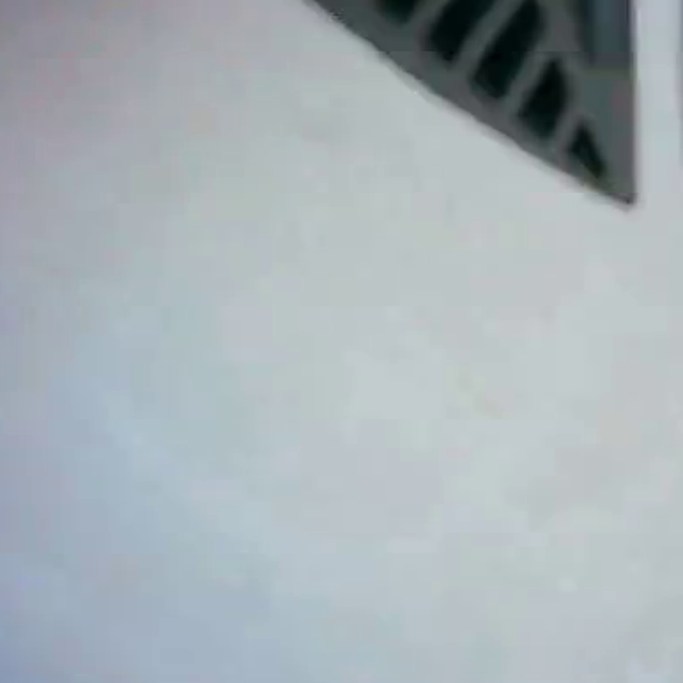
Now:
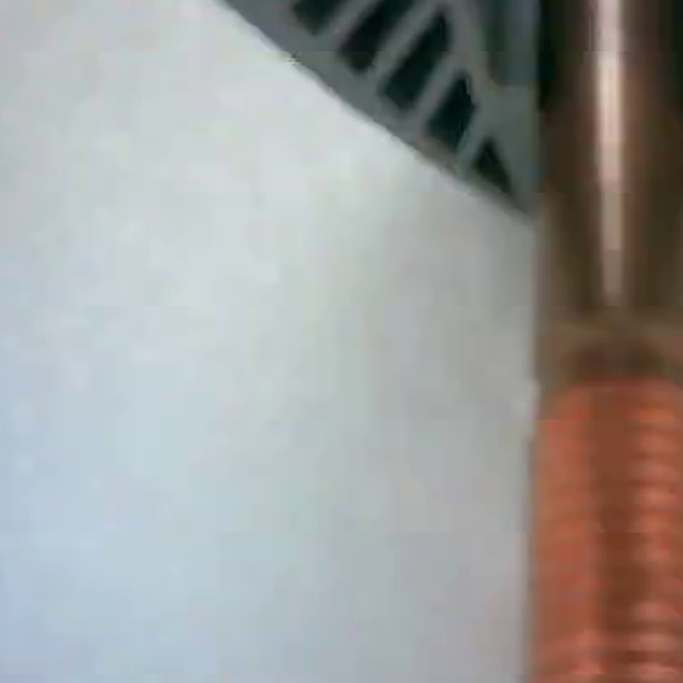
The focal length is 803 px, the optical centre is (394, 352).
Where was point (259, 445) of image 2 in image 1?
[96, 247]
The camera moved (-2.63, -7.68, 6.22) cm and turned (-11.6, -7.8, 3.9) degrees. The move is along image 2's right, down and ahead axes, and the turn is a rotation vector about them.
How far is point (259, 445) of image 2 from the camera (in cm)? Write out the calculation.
Same point in image 1: (96, 247)
Lens distortion: small
Without the rotation = (96, 247) rotated by (11.6, 7.8, -3.9) degrees = (193, 100)
Shift in y = 100 - 445 = -345 px
Pixels from centre = 100 - 352 = -252 px
Depth = (focal length * move down - pixels from centre * move ahead) / shift = (803 * (-7.68) - (-252) * 6.22) / (-345) = (-6167.04 - (-1567.44)) / (-345) = -4599.6 / (-345) = 13.3 cm
